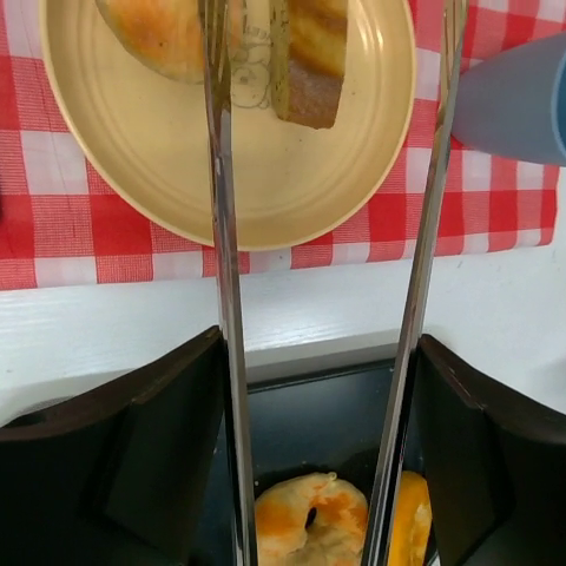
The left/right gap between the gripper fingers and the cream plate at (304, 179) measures 0.6 in left.
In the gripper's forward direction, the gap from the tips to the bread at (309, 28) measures 5.6 in.
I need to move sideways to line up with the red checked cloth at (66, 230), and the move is 5.4 in left.
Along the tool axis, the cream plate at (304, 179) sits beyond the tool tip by 6.1 in.
